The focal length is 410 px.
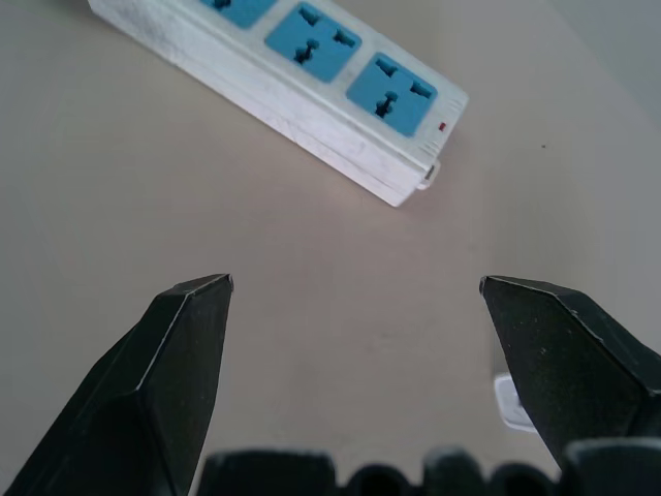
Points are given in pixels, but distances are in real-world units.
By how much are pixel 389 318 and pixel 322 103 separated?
10.0cm

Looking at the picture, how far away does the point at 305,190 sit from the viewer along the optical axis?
19.7 cm

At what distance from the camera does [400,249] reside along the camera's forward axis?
20.0cm

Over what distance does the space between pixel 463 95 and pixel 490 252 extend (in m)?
0.080

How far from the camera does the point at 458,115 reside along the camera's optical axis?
0.637ft

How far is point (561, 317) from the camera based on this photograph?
0.072 m

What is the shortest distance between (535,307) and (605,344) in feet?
0.057

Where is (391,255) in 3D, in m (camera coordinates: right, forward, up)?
(0.032, 0.198, -0.004)

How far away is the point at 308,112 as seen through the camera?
0.184 m

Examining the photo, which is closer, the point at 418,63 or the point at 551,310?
the point at 551,310

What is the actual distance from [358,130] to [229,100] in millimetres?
69

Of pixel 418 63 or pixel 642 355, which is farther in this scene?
pixel 418 63

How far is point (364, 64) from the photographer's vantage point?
18.7cm

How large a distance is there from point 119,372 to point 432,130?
166mm

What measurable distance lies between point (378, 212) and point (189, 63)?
116mm

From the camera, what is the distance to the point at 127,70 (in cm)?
19.0

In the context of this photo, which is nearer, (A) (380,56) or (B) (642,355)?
(B) (642,355)

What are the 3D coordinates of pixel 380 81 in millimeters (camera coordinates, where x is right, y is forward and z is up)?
(25, 187, 76)

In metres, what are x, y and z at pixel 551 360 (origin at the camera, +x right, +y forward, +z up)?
(0.042, 0.075, -0.021)

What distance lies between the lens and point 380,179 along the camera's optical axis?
19.6 centimetres

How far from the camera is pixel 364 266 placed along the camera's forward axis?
19.2cm
